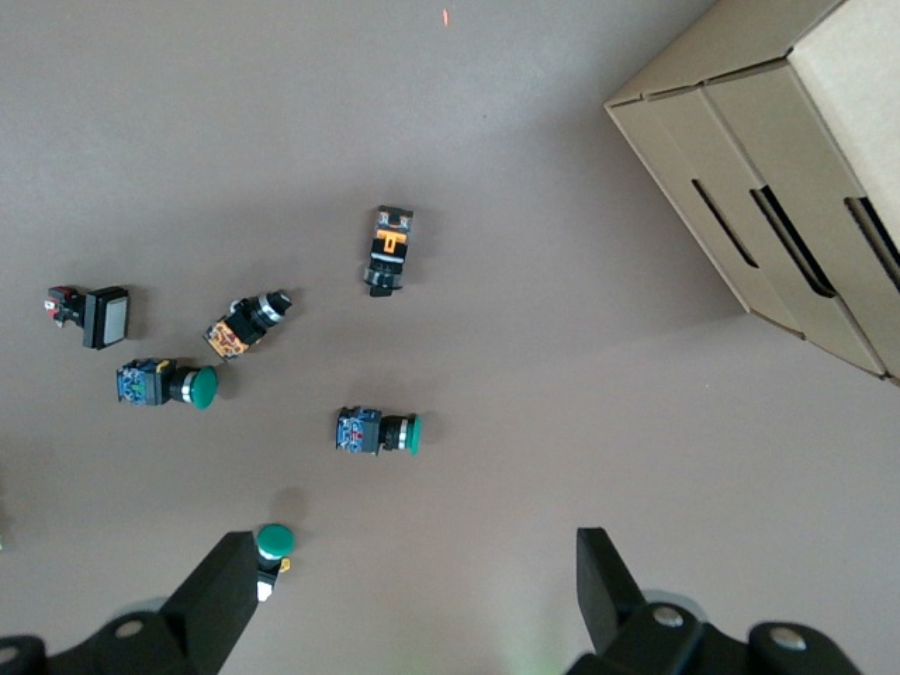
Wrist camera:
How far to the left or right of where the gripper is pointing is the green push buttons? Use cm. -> left by 5.7 centimetres
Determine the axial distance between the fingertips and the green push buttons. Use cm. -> roughly 35.0 centimetres
